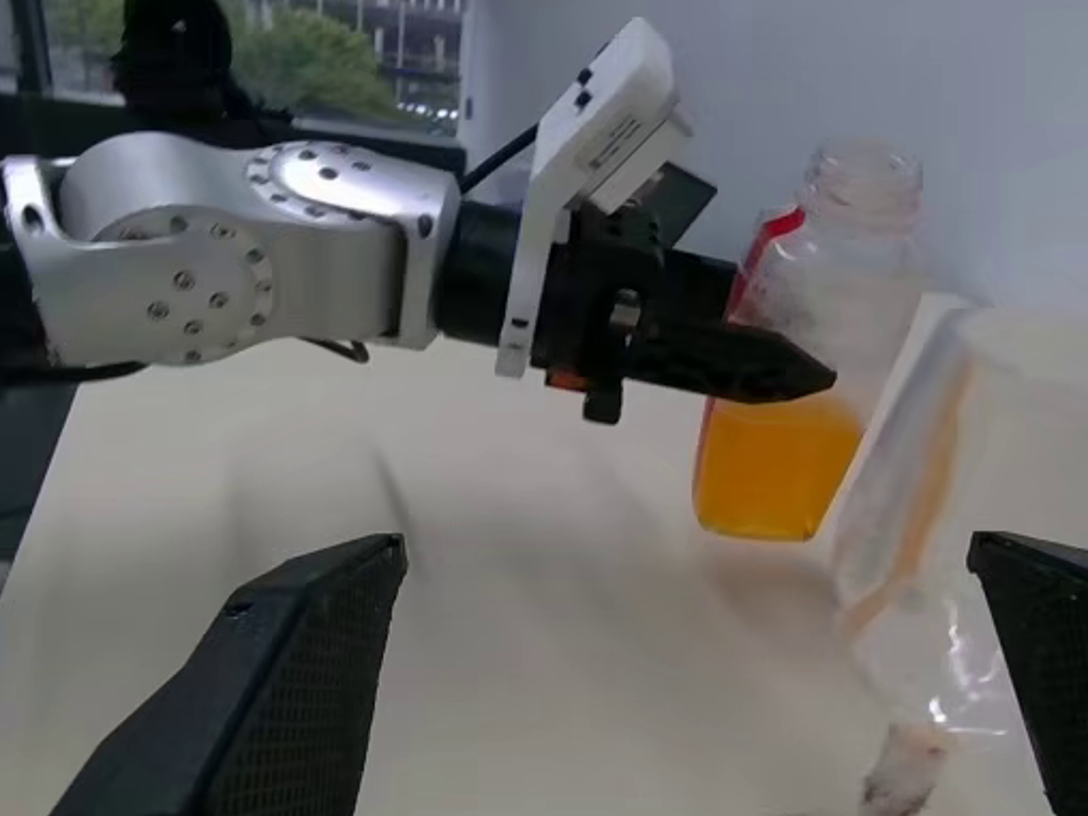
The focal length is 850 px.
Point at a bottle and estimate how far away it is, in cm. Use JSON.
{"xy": [836, 281], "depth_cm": 28.3}
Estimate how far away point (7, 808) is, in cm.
22.8
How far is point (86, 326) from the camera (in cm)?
25.4
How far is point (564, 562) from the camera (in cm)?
35.5
